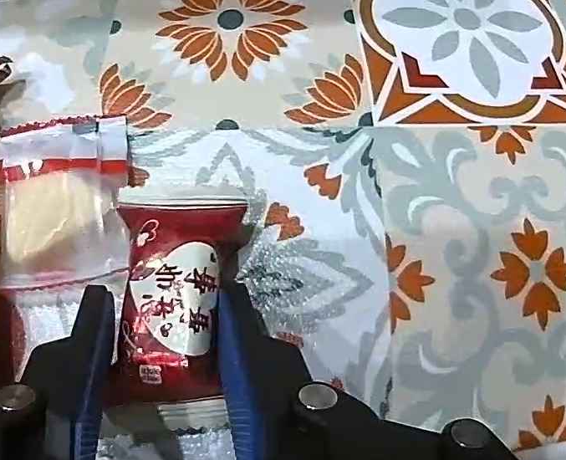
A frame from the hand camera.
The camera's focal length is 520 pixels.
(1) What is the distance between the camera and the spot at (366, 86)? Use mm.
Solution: 163 millimeters.
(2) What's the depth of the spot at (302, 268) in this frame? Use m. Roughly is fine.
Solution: Roughly 0.14 meters from the viewpoint.
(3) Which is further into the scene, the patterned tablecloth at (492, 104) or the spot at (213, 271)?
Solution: The patterned tablecloth at (492, 104) is more distant.
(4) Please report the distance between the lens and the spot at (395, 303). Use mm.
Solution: 136 millimeters, roughly.
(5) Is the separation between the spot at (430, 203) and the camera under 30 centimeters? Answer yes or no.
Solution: Yes.
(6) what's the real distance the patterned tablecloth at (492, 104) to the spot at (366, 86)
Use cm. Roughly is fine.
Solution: The distance is about 4 centimeters.
